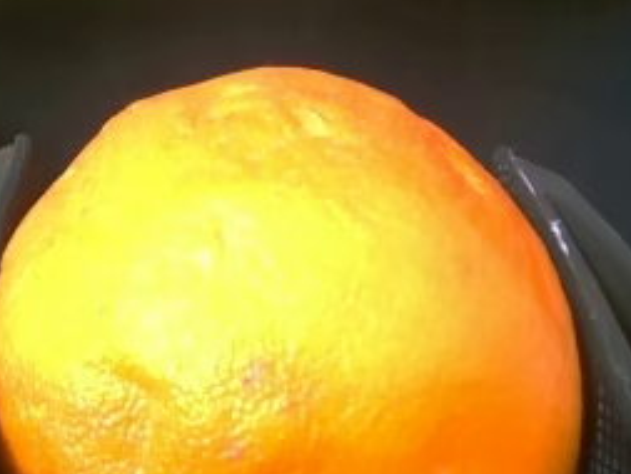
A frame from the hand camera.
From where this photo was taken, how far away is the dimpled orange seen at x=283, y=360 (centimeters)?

7.8 centimeters

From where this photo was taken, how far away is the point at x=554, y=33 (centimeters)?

23.2 centimeters

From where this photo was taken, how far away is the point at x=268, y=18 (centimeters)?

23.1 centimeters

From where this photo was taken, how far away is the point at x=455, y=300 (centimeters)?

8.6 centimeters

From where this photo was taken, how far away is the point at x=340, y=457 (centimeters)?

7.8 centimeters

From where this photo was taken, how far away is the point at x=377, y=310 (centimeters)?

8.1 centimeters

